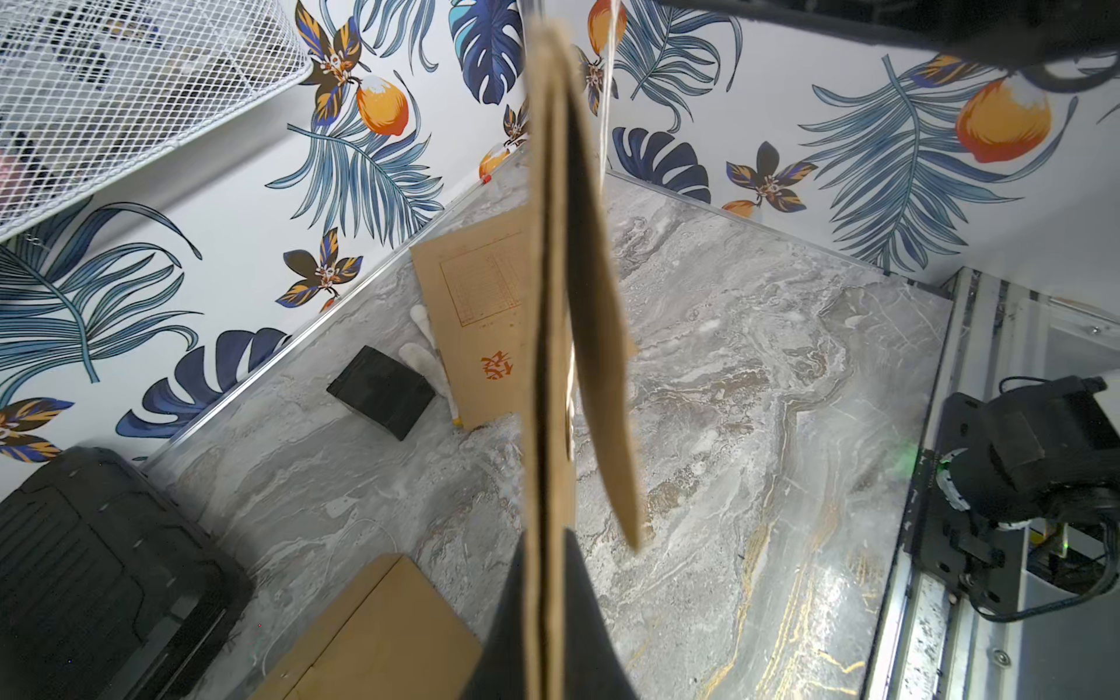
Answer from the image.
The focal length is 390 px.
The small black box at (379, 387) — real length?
I'd put the small black box at (379, 387) at 11 centimeters.
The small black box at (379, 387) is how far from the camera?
About 46 centimeters from the camera.
